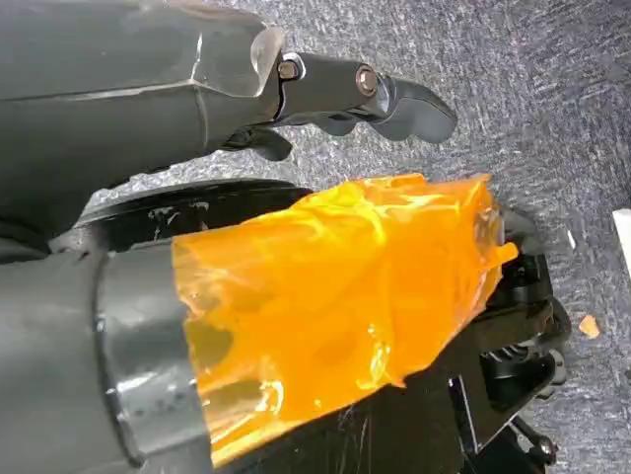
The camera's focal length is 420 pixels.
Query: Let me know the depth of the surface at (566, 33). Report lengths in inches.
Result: 19
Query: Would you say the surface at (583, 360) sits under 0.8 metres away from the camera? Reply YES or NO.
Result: YES
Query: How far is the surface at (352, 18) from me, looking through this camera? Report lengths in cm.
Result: 62
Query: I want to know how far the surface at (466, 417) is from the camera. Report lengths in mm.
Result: 172
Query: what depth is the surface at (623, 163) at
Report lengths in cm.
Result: 46
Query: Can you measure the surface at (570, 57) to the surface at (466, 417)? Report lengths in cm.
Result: 49
